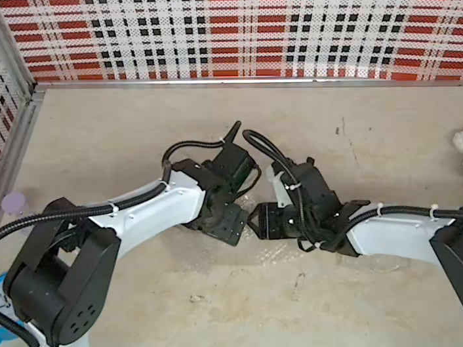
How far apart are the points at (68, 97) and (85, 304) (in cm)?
85.9
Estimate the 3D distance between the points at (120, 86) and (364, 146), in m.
0.656
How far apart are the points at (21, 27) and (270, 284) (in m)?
0.812
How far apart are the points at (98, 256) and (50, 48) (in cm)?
84.5
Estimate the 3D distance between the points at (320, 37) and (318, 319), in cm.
66.5
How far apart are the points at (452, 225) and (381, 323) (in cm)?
40.0
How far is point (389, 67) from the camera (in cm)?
125.3
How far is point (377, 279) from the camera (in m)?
0.908
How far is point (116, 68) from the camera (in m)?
1.256
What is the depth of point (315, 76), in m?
1.277
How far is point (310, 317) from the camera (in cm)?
86.4
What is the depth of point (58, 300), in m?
0.486
